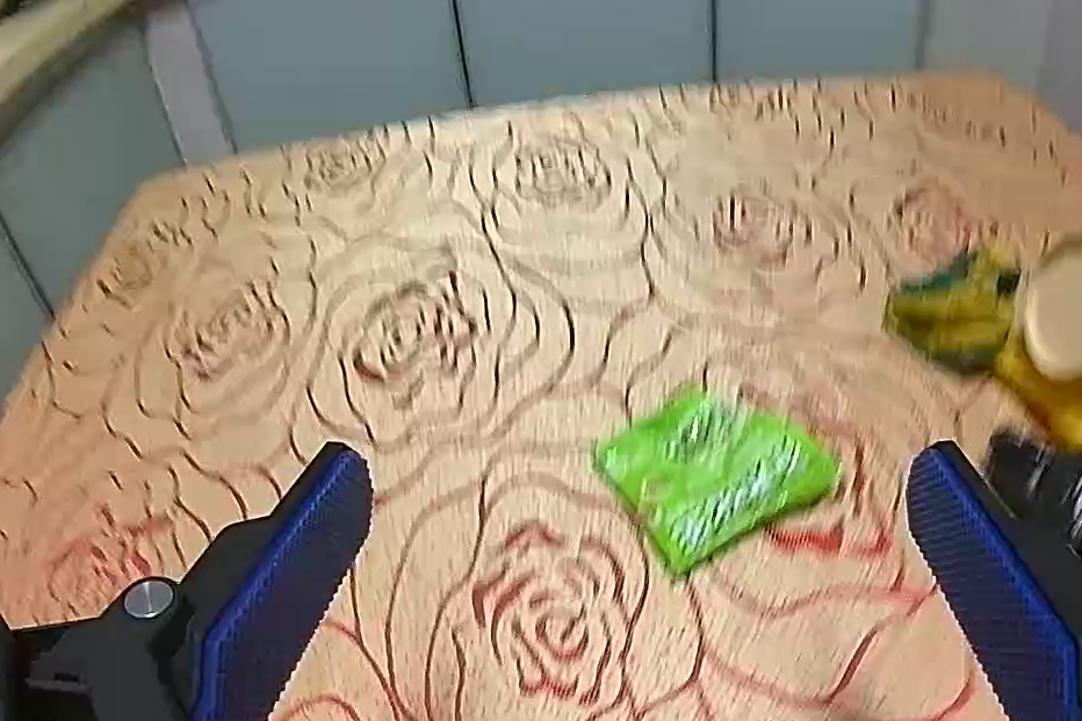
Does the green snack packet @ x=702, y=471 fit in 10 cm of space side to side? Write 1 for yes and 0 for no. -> 1
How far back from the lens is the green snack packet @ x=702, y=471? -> 8.6 in.
